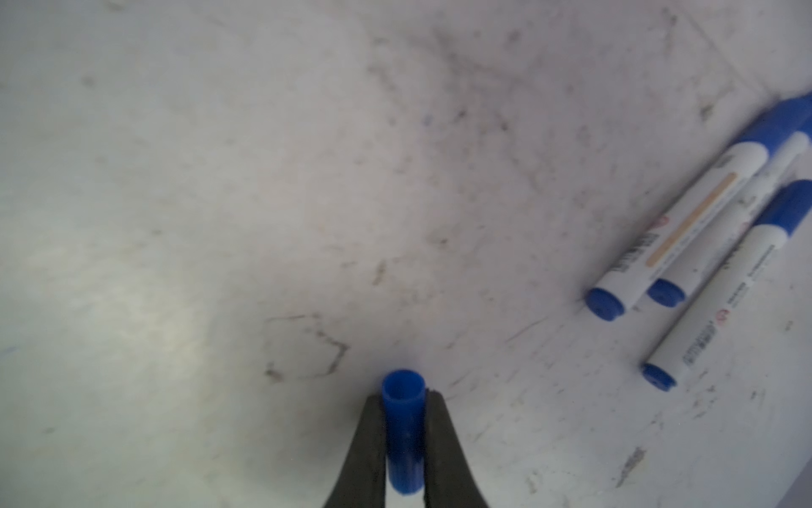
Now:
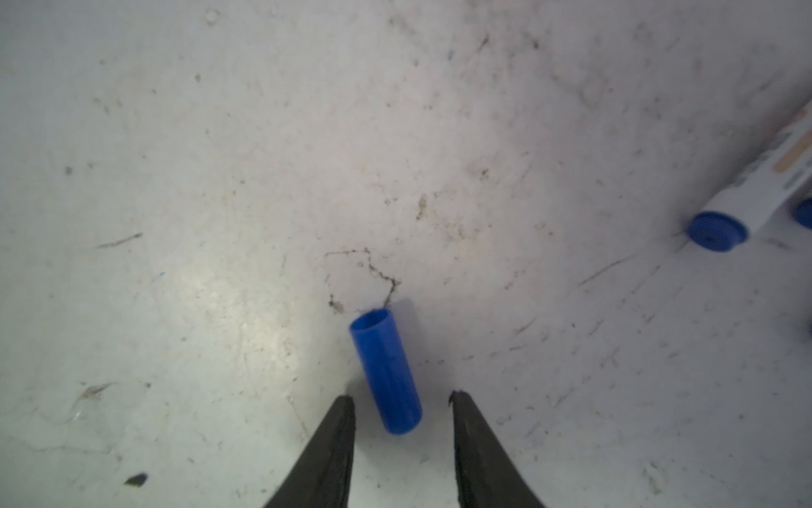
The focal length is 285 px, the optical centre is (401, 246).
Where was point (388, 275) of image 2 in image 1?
[337, 340]
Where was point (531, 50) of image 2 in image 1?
[500, 131]
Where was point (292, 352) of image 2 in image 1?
[214, 428]
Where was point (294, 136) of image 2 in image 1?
[237, 183]
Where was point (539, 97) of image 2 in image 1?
[499, 177]
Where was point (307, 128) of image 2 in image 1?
[256, 175]
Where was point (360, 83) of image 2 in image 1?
[328, 132]
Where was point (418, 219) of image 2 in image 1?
[374, 283]
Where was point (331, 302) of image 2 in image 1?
[269, 371]
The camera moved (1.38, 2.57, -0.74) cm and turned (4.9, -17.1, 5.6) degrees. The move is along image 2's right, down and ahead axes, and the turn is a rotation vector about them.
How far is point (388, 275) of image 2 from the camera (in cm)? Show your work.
Match in image 1: (337, 340)
Lens distortion: small
Corrected for the turn = (337, 340) rotated by (-4.9, 17.1, -5.6) degrees = (433, 368)
Disparity in y = 368 - 275 = 93 px
Pixels from centre = 368 - 246 = 122 px
Depth = (focal length × move down - pixels from centre × move ahead) / disparity = (285 × 2.57 - 122 × (-0.74)) / 93 = (732.45 - (-90.28)) / 93 = 822.73 / 93 = 8.8 cm
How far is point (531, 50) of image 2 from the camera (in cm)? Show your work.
Match in image 1: (500, 131)
Lens distortion: small, but non-square pixels can throw off triangulation
Depth ≈ 8.8 cm
